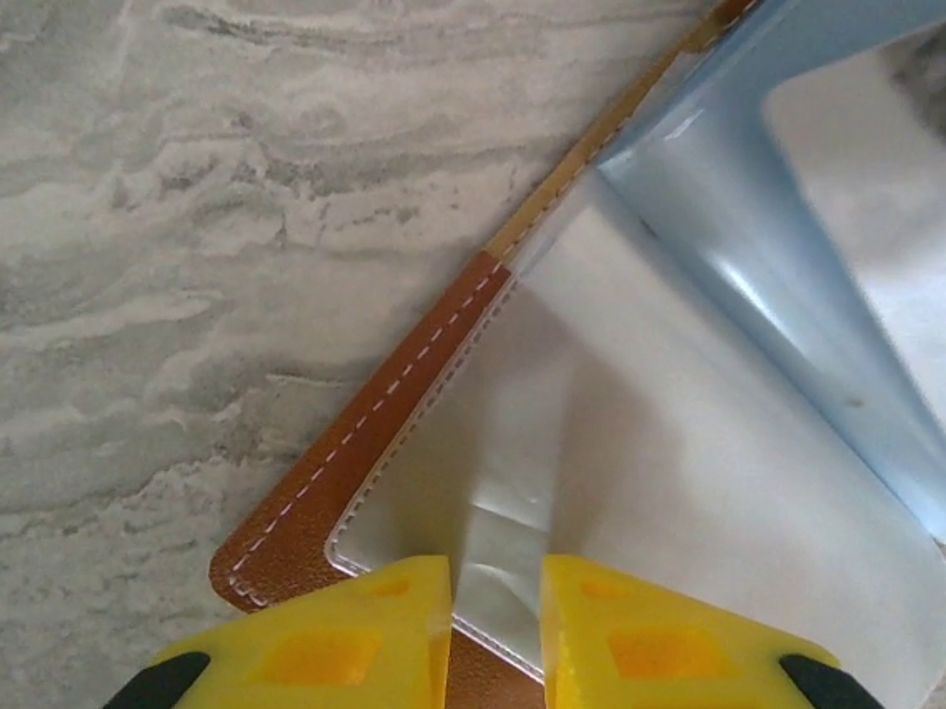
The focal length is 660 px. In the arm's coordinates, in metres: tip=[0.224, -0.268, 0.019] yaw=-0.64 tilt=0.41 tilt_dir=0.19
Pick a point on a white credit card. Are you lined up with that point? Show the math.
White credit card: at (893, 135)
Going straight down, the gripper lands at: (487, 580)
Error right in the picture ≈ 0.039 m
Error up in the picture ≈ 0.060 m
Picture right, in the arm's axes = (cos(yaw), sin(yaw)) = (cos(-0.64), sin(-0.64)) = (0.802, -0.597)
Picture up, in the arm's axes = (-sin(yaw), cos(yaw)) = (0.597, 0.802)
Move = error right × picture right + error up × picture up = 0.039 × (0.802, -0.597) + 0.060 × (0.597, 0.802) = (0.067, 0.025) m
New position = tip + move = (0.224, -0.268) + (0.067, 0.025) = (0.291, -0.243) m
Length of the move = √(0.067² + 0.025²) = 0.072 m
Lined up (within 0.02 m)? 0.072 ≥ 0.02, so no
